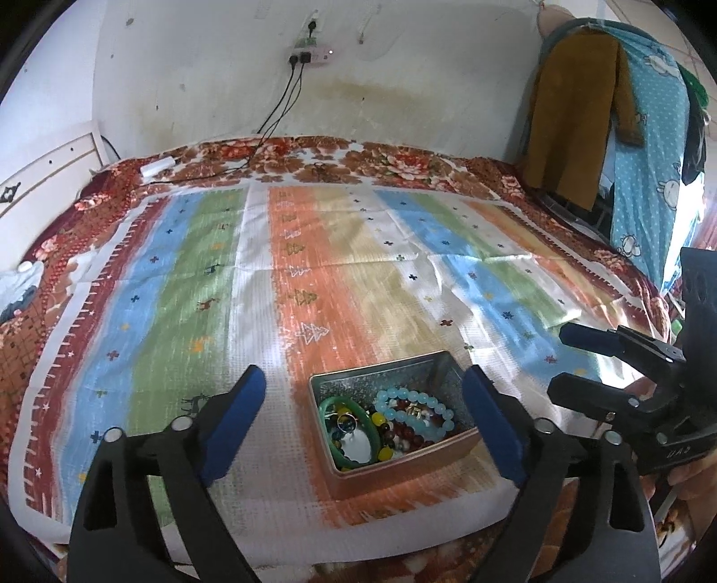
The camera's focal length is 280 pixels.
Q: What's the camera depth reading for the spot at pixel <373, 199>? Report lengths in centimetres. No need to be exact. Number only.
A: 74
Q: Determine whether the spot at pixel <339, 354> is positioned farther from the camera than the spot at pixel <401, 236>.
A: No
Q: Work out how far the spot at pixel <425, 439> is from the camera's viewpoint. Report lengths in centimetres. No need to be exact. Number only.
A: 24
